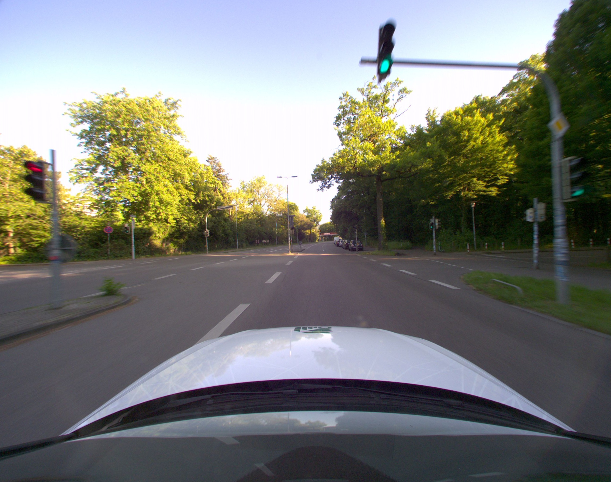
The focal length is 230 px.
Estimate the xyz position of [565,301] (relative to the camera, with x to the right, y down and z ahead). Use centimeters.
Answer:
(546, 131, 488)

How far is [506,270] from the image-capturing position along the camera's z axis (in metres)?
10.4

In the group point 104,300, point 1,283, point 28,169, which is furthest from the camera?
point 1,283

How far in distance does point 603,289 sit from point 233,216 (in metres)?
49.3

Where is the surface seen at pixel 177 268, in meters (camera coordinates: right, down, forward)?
(-7.62, 1.64, 13.16)

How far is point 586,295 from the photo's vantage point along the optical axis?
207 inches

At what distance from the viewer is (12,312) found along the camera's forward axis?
4.91 meters

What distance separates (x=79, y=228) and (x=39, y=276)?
10258mm

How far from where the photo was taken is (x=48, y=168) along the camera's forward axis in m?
4.89

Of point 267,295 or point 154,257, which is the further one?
point 154,257

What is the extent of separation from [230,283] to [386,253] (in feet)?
54.7

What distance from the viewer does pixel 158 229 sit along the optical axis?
81.1 ft

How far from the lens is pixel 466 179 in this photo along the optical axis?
1965cm

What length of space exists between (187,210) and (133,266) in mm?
14638

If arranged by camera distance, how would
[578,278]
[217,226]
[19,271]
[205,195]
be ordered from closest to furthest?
[578,278]
[19,271]
[205,195]
[217,226]

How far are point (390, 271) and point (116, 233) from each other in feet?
83.1

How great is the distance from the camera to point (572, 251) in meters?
17.4

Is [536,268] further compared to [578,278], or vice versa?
[536,268]

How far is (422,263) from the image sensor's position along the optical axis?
540 inches

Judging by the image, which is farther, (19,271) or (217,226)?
(217,226)

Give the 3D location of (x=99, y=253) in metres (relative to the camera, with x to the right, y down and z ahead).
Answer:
(-18.67, 1.24, 20.32)

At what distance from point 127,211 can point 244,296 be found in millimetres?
25012

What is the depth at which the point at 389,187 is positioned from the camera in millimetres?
24891
